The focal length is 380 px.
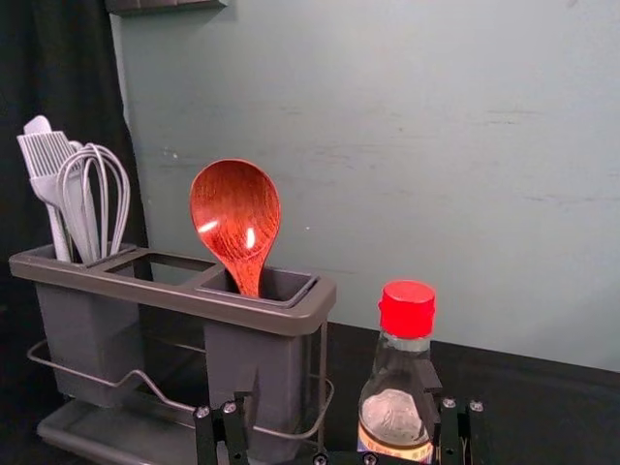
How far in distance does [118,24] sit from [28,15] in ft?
0.53

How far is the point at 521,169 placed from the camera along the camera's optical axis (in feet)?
2.18

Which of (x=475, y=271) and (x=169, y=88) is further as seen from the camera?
(x=169, y=88)

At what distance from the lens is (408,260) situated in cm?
76.8

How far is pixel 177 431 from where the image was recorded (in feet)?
1.03

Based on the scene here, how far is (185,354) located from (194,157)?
54.4 centimetres

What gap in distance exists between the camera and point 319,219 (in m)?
0.80

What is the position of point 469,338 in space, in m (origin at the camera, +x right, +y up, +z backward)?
(0.326, -0.215, -0.775)

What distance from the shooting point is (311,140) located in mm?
764

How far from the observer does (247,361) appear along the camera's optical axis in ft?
0.76

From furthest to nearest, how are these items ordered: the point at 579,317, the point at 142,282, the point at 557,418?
the point at 579,317
the point at 557,418
the point at 142,282

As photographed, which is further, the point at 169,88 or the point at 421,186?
the point at 169,88

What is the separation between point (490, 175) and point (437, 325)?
1.047 ft

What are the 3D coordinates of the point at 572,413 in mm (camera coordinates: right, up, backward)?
(249, -170, -358)

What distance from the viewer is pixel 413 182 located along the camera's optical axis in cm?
72.5

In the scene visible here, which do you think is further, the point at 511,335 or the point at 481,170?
the point at 511,335

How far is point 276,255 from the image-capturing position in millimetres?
859

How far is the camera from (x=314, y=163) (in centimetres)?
77.5

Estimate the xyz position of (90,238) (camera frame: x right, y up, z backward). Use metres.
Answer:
(-0.164, -0.004, -0.283)

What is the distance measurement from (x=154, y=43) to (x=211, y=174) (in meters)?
0.72

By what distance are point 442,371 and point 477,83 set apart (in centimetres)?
49.1

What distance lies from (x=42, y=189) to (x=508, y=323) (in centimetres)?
77.7

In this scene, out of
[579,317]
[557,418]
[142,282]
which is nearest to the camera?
[142,282]
